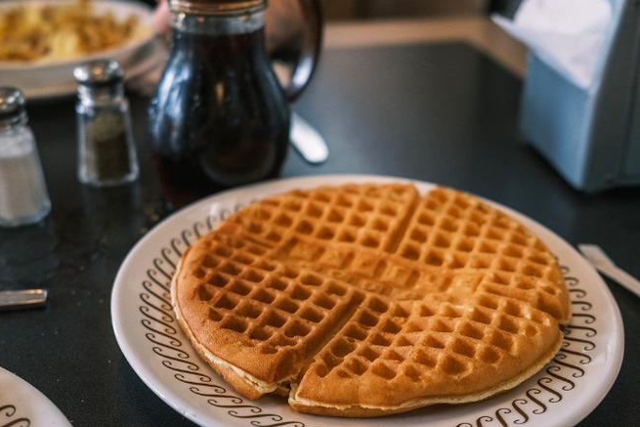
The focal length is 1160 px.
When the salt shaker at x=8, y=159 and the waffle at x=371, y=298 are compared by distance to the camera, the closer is the waffle.
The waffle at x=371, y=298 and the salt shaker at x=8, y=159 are 24.8 centimeters apart.
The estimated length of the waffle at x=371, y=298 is 20.3 centimeters.
